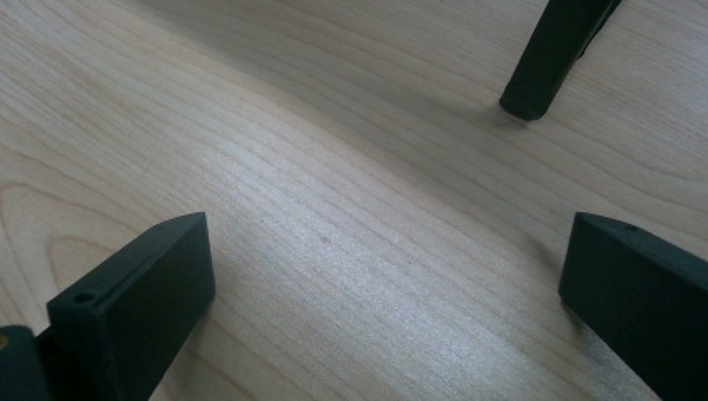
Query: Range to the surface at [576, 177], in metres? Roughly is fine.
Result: about 0.15 m
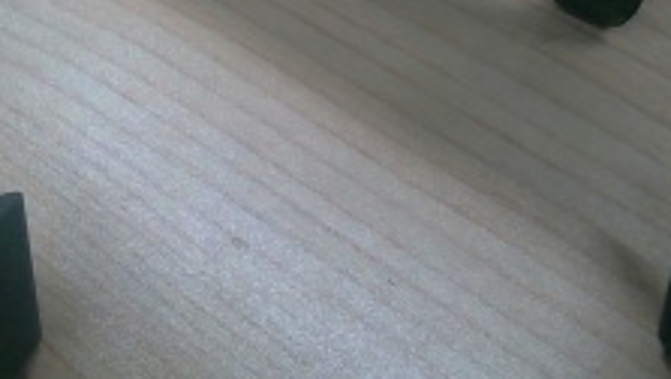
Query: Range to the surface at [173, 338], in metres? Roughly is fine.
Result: about 0.13 m
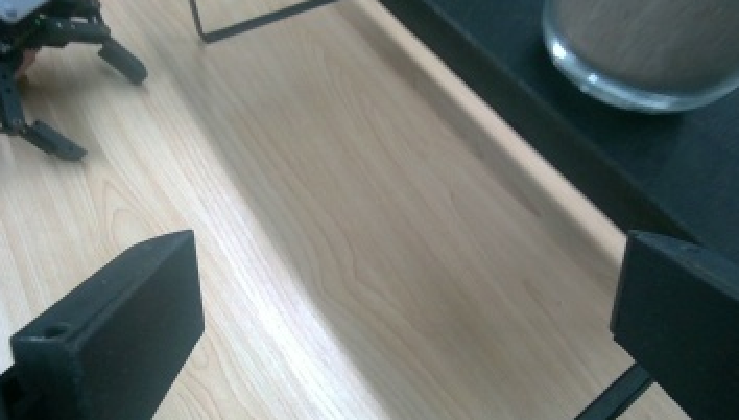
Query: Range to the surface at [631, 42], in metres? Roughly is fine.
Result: about 0.11 m
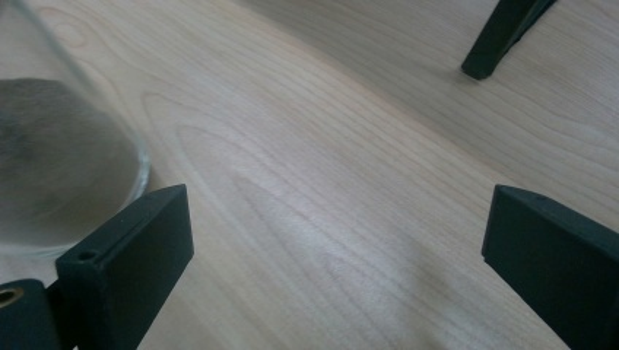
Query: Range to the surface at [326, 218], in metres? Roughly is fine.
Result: about 0.14 m
